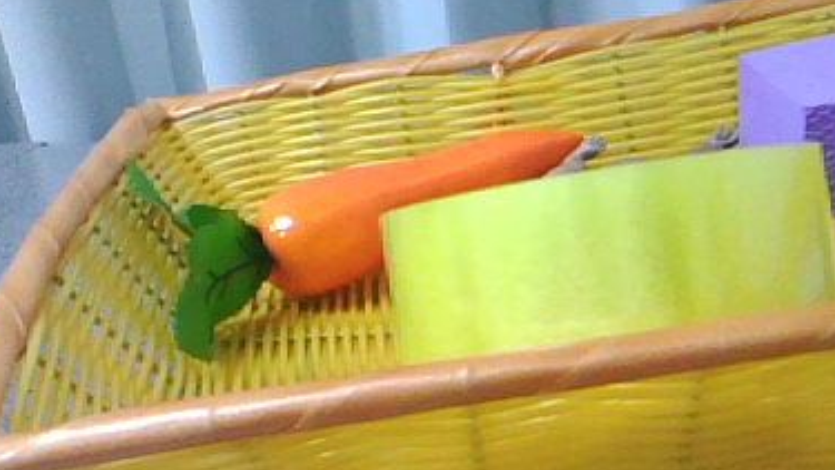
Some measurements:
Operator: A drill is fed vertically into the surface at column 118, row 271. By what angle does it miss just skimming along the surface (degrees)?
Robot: 24°
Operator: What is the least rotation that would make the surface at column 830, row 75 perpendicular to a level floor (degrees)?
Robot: 84°
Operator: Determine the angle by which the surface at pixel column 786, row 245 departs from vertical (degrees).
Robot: 19°
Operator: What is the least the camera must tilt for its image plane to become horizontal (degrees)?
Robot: 69°
